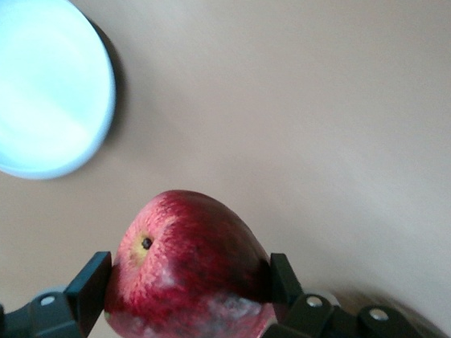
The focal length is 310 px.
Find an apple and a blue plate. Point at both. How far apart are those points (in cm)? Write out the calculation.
Apple: pixel (190, 283), depth: about 12.0 cm
Blue plate: pixel (33, 77), depth: about 34.6 cm
Gap across the image: about 23.5 cm
Depth gap = 34.6 - 12.0 = 22.6 cm
Total distance = sqrt(gap across the image^2 + depth gap^2) = sqrt(23.5^2 + 22.6^2) = 32.6 cm
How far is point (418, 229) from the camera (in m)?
0.342
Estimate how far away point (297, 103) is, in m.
0.331
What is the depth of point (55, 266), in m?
0.396
